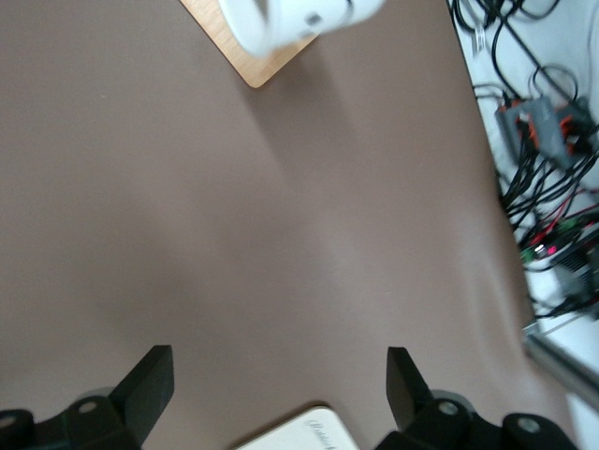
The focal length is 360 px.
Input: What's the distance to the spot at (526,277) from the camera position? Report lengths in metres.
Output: 0.641 metres.
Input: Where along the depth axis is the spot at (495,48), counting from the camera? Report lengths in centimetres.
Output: I'd estimate 51.3 centimetres.
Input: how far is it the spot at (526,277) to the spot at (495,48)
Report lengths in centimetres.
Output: My estimate is 38.6 centimetres.
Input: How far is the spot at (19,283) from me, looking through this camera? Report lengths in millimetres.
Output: Estimated at 493 millimetres.
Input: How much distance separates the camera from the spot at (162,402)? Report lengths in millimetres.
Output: It's about 141 millimetres away.
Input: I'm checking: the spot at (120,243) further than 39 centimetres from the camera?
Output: Yes.
